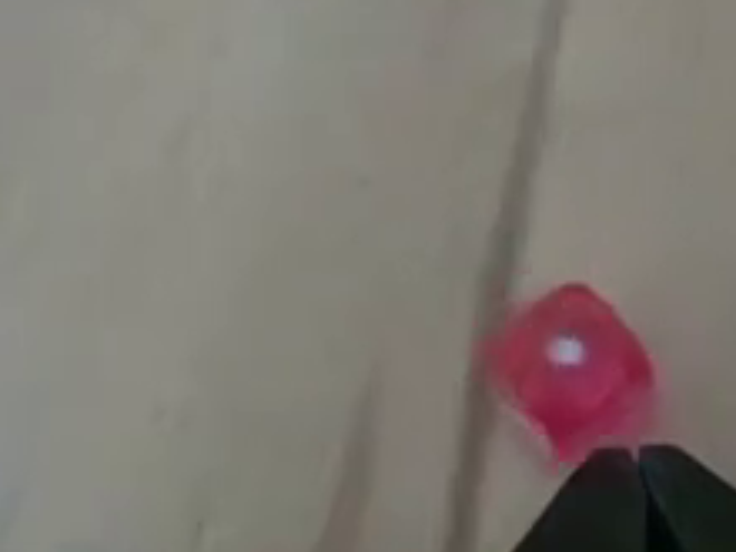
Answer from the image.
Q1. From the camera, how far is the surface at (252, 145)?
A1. 14.2 centimetres

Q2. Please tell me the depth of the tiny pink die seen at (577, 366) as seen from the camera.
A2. 11.4 centimetres

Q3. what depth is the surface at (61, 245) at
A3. 14.2 centimetres

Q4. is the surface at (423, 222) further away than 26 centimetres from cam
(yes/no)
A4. No

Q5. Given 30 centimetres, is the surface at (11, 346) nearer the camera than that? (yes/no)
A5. Yes

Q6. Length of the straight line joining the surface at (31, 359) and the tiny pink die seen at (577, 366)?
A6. 6.6 centimetres

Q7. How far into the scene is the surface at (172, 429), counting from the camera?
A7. 12.8 centimetres

